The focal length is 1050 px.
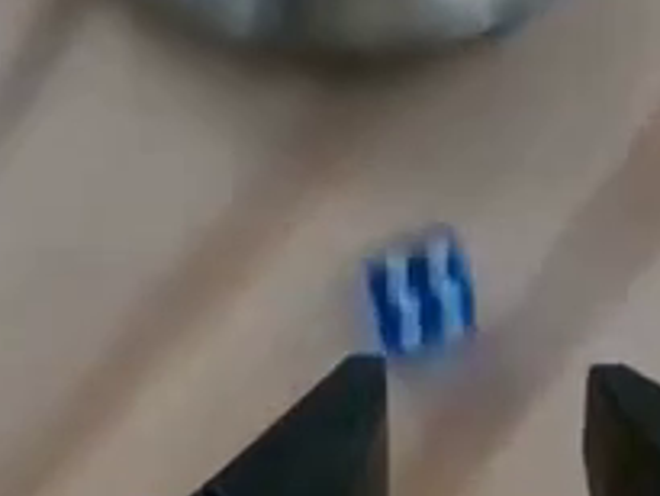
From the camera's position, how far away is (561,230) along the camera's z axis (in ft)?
0.516

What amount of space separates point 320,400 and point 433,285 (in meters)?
0.056

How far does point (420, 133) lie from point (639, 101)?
0.116 feet

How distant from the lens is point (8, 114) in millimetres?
155

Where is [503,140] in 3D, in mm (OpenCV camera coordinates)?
(27, -17, 159)

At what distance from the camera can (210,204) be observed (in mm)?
155

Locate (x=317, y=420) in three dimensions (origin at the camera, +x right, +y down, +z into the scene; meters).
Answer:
(-0.001, 0.015, 0.091)

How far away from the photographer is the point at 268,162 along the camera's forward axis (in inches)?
6.15

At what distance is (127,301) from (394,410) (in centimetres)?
4.2

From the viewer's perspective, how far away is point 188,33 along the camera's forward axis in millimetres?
156

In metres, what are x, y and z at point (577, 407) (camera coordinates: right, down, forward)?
(0.037, 0.024, 0.153)

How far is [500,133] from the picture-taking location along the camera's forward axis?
0.522 feet

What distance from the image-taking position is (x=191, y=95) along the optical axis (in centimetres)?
15.7

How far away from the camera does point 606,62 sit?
162 mm

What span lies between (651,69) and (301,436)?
102mm

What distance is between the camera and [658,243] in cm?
15.8

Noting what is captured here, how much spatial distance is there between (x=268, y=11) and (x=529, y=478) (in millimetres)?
76
